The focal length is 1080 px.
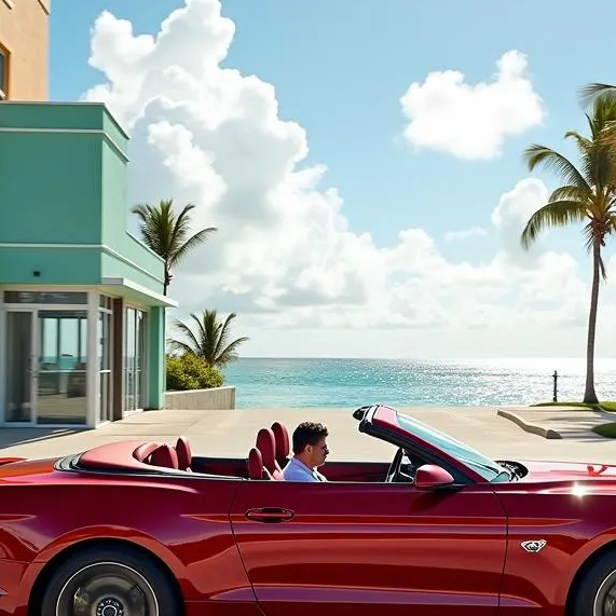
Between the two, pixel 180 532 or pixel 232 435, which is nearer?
pixel 180 532

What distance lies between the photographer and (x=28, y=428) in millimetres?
21599

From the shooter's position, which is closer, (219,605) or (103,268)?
(219,605)

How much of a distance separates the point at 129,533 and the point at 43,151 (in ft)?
56.7

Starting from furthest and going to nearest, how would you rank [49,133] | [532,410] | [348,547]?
[532,410], [49,133], [348,547]

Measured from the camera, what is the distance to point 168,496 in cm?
550

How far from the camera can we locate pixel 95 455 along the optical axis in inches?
236

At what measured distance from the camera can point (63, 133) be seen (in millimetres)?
21642

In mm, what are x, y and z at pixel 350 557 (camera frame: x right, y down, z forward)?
(209, 1236, 5362)

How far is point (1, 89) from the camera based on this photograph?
2430 centimetres

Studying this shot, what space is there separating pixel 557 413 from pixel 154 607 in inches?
1025

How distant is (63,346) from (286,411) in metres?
9.99

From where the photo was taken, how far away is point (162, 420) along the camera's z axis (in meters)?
26.1

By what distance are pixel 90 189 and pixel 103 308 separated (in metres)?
3.09

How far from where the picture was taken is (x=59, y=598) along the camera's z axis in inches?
214

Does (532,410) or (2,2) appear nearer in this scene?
(2,2)

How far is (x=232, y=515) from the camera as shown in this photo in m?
5.43

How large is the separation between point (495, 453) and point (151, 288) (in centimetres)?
1451

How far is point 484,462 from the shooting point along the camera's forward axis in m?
5.93

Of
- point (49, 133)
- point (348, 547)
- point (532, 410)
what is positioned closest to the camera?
point (348, 547)

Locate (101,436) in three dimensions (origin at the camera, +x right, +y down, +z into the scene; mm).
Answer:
(-3891, 2429, 20588)

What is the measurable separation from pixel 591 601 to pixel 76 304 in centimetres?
1797

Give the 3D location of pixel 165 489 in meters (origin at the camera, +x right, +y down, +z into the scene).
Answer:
(-0.73, 0.93, 5.54)
